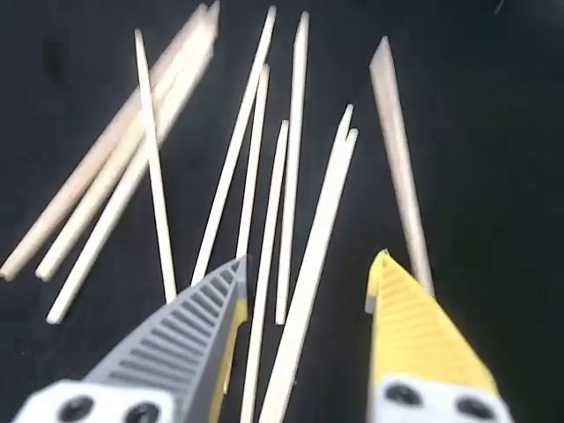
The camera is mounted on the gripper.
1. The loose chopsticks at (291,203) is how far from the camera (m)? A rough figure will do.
0.25
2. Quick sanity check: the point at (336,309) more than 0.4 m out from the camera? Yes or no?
no
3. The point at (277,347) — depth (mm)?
236
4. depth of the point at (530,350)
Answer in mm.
258
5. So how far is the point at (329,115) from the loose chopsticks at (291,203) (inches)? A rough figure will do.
3
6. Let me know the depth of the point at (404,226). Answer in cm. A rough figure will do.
26
